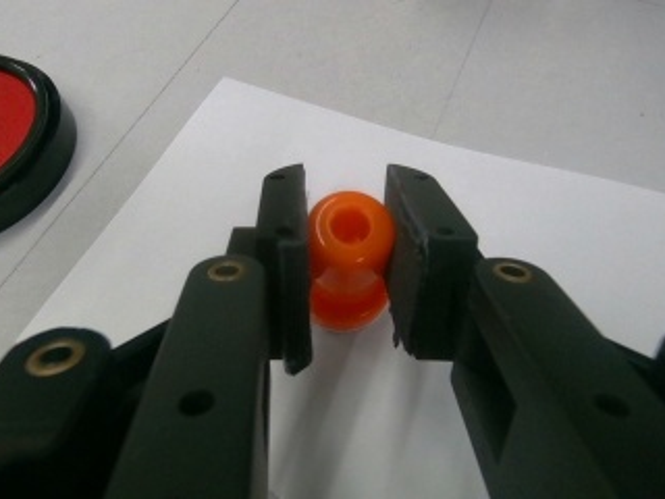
Between point column 530, row 77 and the white paper at column 547, row 227, the object deeper in the scene is point column 530, row 77.
The depth of the orange stamp at column 348, row 258 is 9.5 cm.
Along the camera's viewing axis, point column 572, row 233 is 12.6 cm out.
The distance from the camera to point column 131, row 464 comes out to 4.2 cm.
The range from the camera to point column 566, row 46 is 16.3 cm.
